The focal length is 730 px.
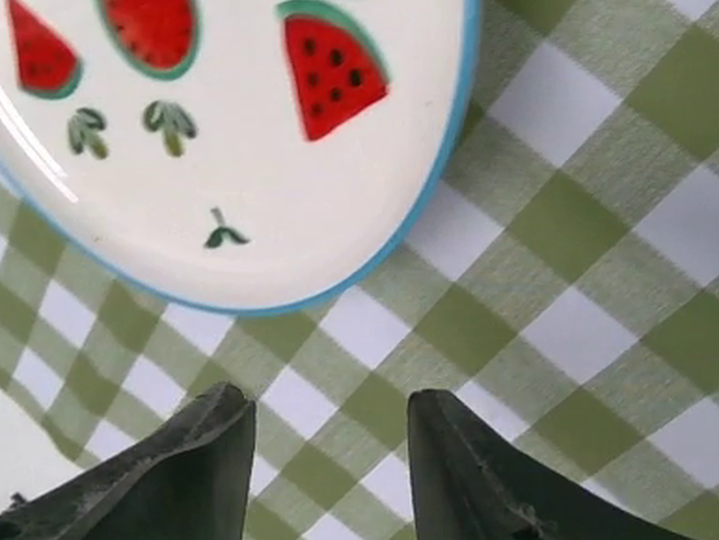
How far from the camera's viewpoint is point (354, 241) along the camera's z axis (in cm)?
21.2

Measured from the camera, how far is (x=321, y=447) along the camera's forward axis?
278 millimetres

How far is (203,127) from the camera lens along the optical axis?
0.735ft

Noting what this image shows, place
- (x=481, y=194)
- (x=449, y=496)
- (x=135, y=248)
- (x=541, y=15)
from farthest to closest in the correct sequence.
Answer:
1. (x=135, y=248)
2. (x=481, y=194)
3. (x=541, y=15)
4. (x=449, y=496)

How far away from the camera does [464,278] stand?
22.3 centimetres

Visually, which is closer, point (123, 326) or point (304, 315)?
point (304, 315)

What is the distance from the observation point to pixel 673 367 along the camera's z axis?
0.208m

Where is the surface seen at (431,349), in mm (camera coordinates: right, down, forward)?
(23, 26, 239)

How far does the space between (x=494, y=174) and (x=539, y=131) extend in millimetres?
17

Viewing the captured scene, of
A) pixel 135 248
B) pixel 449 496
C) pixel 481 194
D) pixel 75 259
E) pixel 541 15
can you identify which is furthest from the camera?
pixel 75 259

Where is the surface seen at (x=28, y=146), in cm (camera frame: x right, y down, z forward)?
(-11.7, -4.4, 25.7)

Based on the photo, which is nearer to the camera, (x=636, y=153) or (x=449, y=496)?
(x=449, y=496)

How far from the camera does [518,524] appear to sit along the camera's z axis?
7.4 cm

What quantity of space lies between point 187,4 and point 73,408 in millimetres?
201

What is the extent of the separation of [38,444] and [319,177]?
235mm

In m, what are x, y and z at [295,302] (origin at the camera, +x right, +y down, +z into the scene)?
(-0.019, 0.010, 0.218)

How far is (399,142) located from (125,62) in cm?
9.4

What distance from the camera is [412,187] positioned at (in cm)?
19.2

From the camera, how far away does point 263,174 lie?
222 millimetres

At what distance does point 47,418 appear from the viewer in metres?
0.340

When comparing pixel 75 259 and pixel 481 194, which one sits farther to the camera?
pixel 75 259

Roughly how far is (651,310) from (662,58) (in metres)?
0.068

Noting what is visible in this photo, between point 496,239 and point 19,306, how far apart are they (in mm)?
217
